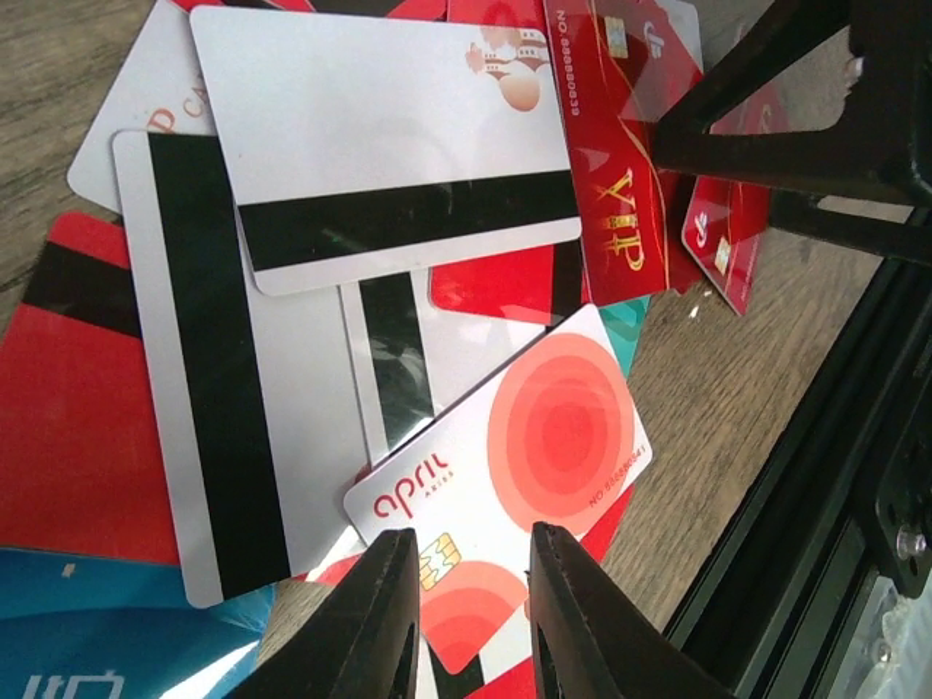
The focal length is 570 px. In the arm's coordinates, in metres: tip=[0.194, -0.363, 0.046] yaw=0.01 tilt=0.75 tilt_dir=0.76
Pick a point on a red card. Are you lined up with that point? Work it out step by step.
Red card: at (85, 491)
Spot straight below the gripper: (386, 522)
Gap right in the image ≈ -0.055 m
Gap up in the image ≈ 0.013 m
Image right, in the arm's axes = (cos(yaw), sin(yaw)) = (cos(0.01), sin(0.01)) = (1.000, 0.010)
Image up, in the arm's axes = (-sin(yaw), cos(yaw)) = (-0.010, 1.000)
Move = gap right × image right + gap up × image up = -0.055 × (1.000, 0.010) + 0.013 × (-0.010, 1.000) = (-0.055, 0.012) m
Goal = tip + move = (0.194, -0.363) + (-0.055, 0.012) = (0.139, -0.351) m
Length of the move = √((-0.055)² + 0.012²) = 0.056 m
Lined up (within 0.02 m)? 0.056 ≥ 0.02, so no
